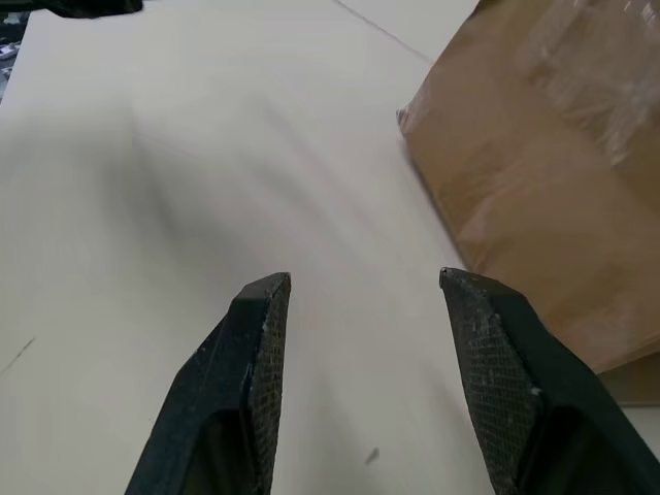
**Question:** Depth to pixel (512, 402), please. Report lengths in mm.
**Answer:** 65 millimetres, roughly.

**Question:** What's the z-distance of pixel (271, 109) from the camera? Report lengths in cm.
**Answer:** I'd estimate 31.4 centimetres.

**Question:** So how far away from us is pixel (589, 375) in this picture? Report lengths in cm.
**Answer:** Somewhere near 6.1 centimetres.

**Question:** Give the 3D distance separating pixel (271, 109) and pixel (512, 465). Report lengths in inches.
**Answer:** Looks like 11.6 inches.

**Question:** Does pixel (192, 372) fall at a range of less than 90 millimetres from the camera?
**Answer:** Yes

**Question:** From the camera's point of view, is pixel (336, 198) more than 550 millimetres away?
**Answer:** No

